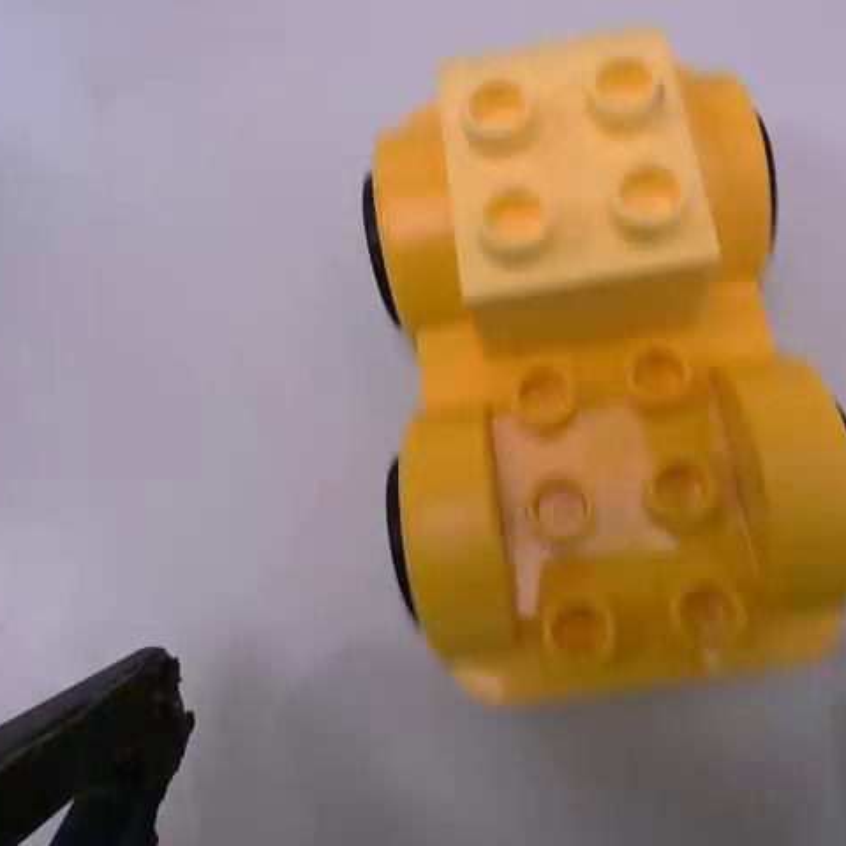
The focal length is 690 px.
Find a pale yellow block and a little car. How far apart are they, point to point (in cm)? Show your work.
Pale yellow block: pixel (582, 194), depth ≈ 8.7 cm
Little car: pixel (594, 379), depth ≈ 9.7 cm
Difference in the image plane ≈ 2.3 cm
Depth difference = 9.7 - 8.7 = 1.0 cm
Distance = sqrt(difference in the image plane^2 + depth difference^2) = sqrt(2.3^2 + 1.0^2) = 2.5 cm
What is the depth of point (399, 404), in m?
0.123
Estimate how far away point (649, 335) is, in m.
0.098
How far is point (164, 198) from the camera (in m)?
0.139
